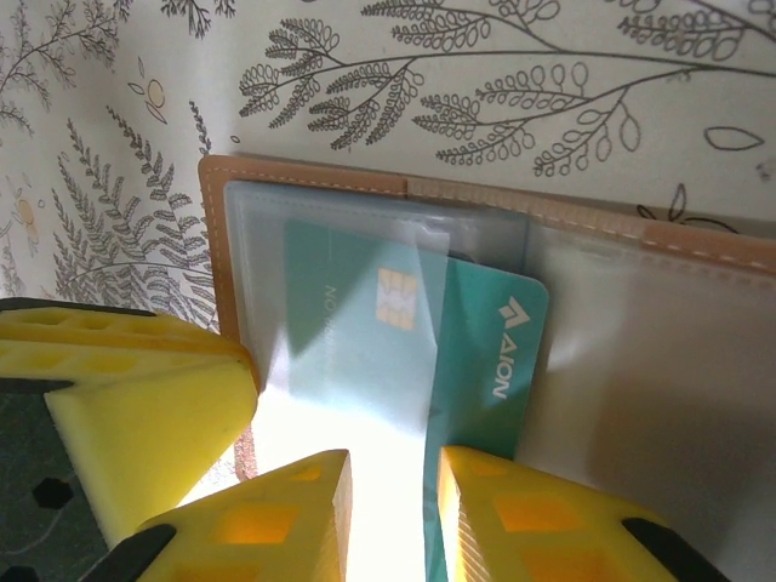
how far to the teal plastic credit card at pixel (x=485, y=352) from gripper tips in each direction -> right: 15 mm, then up: 26 mm, then forward: 2 mm
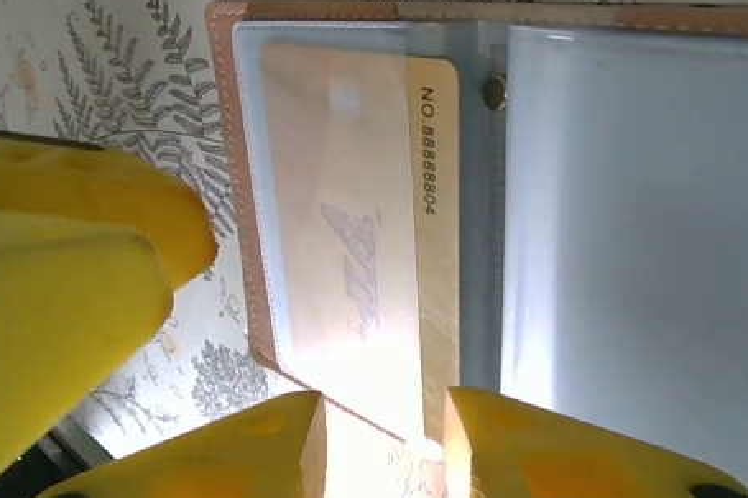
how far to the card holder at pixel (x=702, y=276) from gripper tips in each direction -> right: 48 mm, then up: 17 mm, then forward: 12 mm
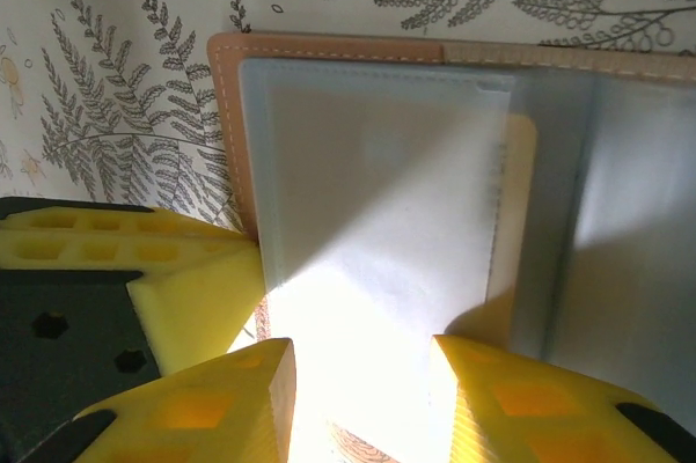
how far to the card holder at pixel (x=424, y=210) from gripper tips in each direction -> right: 12 mm, then up: 31 mm, then forward: 6 mm
